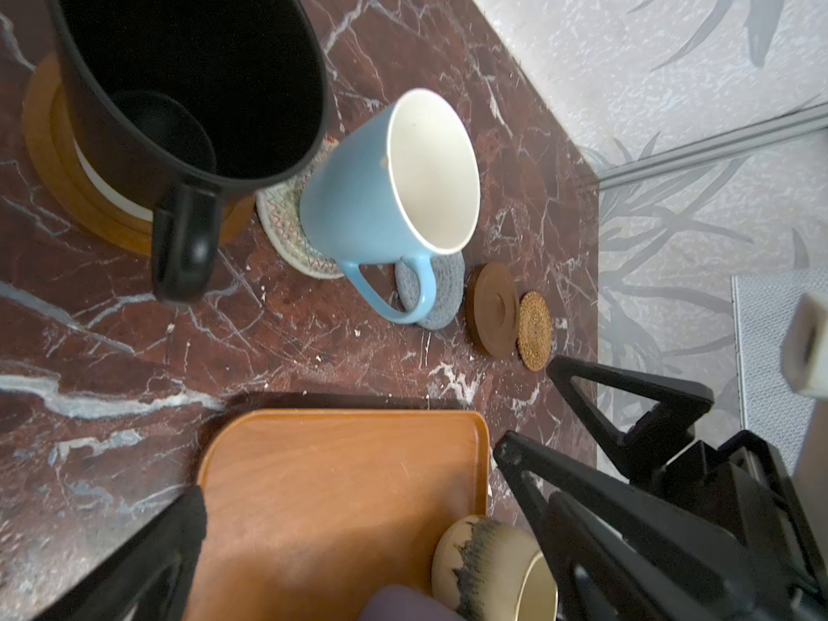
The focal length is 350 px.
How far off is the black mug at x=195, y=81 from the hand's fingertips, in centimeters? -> The distance separating the black mug at x=195, y=81 from the fingertips is 20.3 cm.
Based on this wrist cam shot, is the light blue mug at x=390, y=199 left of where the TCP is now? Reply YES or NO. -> NO
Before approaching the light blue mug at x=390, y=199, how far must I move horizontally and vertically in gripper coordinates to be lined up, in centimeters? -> Aligning the claw with the light blue mug at x=390, y=199 in the end effector's frame takes 1.1 cm right and 5.6 cm up.
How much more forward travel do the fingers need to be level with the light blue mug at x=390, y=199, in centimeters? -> In the gripper's forward direction, the gap from the tips to the light blue mug at x=390, y=199 measures 11.6 cm.
